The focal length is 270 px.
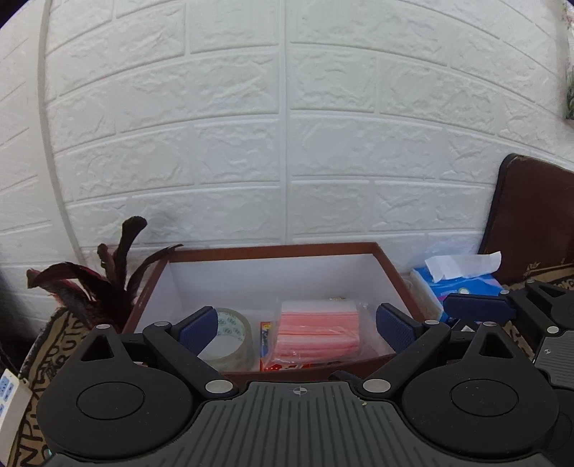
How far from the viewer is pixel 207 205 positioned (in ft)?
0.996

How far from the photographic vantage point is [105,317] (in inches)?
9.57

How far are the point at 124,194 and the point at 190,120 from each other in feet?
0.420

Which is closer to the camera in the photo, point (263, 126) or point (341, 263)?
point (263, 126)

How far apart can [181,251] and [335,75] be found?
0.918 ft

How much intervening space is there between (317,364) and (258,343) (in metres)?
0.092

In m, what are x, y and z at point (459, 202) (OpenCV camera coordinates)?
(0.231, -0.059, 0.332)

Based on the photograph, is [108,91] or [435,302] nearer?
[108,91]

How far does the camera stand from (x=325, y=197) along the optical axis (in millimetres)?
313

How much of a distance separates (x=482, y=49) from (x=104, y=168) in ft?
1.679

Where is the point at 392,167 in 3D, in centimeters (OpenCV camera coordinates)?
(11.4, -9.3, 30.0)

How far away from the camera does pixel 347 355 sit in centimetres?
27.0

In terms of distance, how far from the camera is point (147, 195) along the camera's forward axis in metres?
0.286

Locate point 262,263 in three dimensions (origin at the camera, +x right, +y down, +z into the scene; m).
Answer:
(-0.046, 0.025, 0.348)

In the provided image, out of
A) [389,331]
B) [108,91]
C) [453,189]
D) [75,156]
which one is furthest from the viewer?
[453,189]

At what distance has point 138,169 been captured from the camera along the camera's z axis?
10.58 inches

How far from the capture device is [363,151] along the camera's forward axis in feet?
0.944

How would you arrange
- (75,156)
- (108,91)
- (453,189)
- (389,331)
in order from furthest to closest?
(453,189) > (75,156) > (108,91) > (389,331)

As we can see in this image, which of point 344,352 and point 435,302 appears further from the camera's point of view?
point 435,302

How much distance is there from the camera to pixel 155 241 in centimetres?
32.0

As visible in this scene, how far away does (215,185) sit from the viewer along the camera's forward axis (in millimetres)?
293

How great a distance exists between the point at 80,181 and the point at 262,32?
11.40 inches

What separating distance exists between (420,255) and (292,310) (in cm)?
20.8
